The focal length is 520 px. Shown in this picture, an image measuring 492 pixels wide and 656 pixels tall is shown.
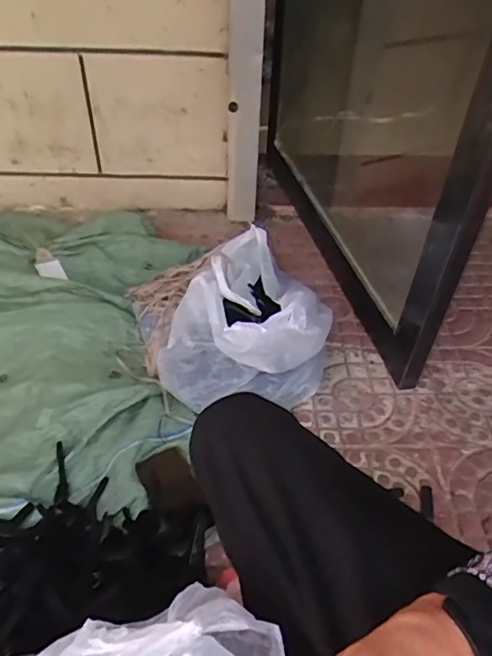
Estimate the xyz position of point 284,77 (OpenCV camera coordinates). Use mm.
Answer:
(103, -673, 1395)

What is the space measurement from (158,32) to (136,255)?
49.6 cm

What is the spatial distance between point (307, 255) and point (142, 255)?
453mm

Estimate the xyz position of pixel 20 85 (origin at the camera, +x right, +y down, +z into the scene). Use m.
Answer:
(-0.538, -0.578, 1.237)

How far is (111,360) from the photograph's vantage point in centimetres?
106.9

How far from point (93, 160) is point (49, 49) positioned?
27.9cm

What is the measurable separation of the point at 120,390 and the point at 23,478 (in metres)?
0.224

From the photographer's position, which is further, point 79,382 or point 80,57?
point 80,57

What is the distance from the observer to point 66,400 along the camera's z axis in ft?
3.185

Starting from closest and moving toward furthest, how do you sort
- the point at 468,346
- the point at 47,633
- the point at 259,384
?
the point at 47,633 < the point at 259,384 < the point at 468,346

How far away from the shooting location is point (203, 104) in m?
1.273

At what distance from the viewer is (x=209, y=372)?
94.0 centimetres

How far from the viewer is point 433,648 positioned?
0.269 meters

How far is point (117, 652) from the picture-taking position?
0.378 metres

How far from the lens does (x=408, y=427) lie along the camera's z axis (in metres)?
1.001

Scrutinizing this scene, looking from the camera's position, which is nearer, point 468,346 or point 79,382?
point 79,382

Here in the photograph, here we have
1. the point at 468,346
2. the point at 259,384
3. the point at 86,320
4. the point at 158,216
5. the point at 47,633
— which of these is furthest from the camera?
the point at 158,216

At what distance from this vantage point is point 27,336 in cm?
106.3

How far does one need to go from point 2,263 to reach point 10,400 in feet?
1.228

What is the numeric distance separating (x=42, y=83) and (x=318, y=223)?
2.421ft

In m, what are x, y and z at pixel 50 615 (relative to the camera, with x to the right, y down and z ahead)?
(-0.222, 0.325, 0.586)

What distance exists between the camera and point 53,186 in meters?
1.354

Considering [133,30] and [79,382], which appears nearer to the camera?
[79,382]
